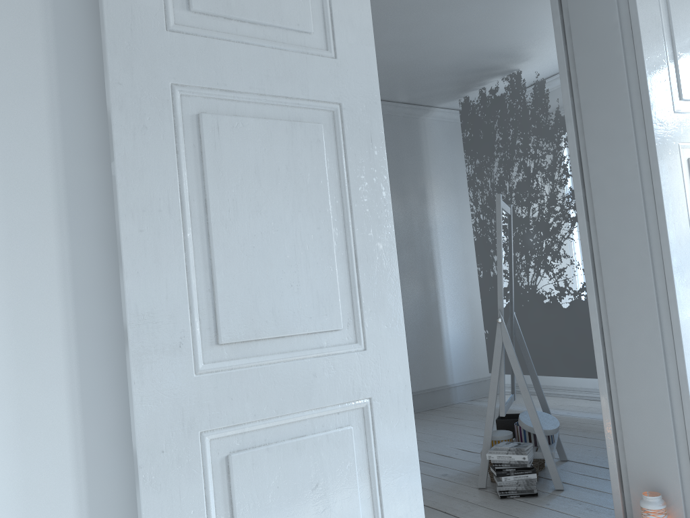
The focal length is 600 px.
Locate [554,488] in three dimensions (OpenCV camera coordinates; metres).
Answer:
(1.04, 1.08, 2.95)

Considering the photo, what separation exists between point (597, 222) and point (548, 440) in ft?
4.13

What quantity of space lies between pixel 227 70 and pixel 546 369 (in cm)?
425

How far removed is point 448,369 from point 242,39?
4658 millimetres

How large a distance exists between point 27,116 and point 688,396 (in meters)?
2.25

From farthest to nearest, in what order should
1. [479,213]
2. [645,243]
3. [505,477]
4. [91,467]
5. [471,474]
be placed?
1. [479,213]
2. [471,474]
3. [505,477]
4. [645,243]
5. [91,467]

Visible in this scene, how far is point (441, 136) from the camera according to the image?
5872 millimetres

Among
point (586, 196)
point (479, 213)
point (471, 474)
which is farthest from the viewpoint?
point (479, 213)

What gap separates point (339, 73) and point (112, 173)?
0.61m

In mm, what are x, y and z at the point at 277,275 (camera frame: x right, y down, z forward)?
(-150, 12, 1325)

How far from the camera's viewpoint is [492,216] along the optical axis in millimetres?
5312

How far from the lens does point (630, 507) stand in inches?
94.6

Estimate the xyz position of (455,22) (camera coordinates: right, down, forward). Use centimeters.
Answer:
(74, -166, 401)

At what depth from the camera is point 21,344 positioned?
1.11m

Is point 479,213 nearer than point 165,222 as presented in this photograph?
No

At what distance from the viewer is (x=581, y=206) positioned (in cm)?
251

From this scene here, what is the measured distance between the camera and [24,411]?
1.10 metres

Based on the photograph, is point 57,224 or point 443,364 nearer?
point 57,224

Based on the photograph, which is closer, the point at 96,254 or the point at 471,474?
the point at 96,254

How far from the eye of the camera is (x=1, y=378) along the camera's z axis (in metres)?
1.09

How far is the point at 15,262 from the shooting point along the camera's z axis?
1.12m

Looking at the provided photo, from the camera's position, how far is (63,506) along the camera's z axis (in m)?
1.12

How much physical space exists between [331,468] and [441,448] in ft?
9.13
